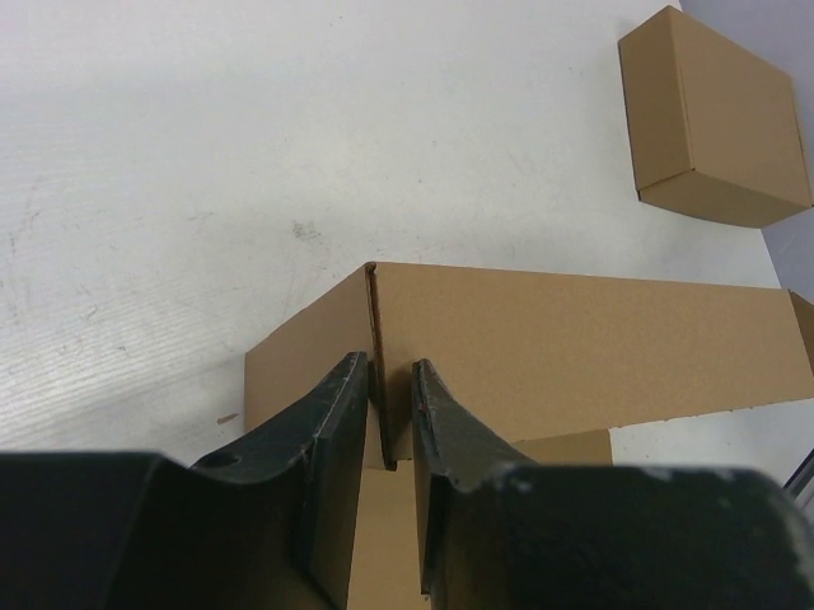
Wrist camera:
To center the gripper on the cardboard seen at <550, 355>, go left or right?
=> right
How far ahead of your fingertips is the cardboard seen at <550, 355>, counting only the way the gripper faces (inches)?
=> 0.6 in
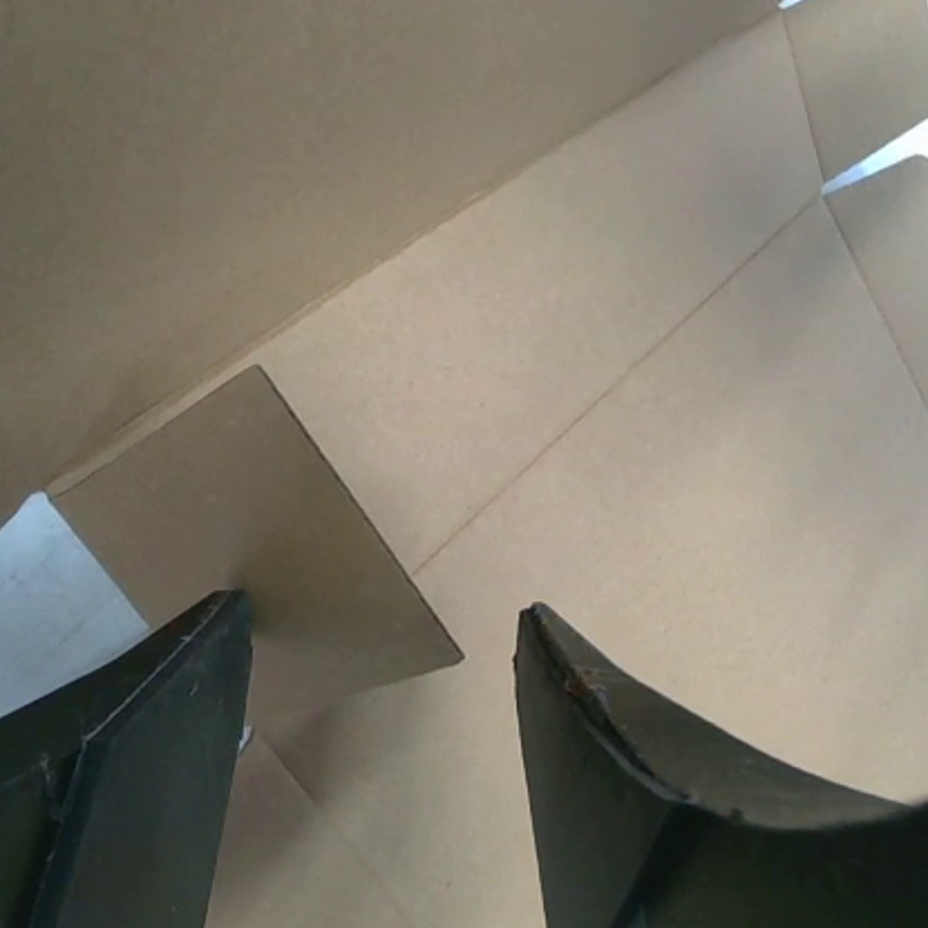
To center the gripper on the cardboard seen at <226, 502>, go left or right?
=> left
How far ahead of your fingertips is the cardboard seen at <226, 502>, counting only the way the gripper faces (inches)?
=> 0.3 in
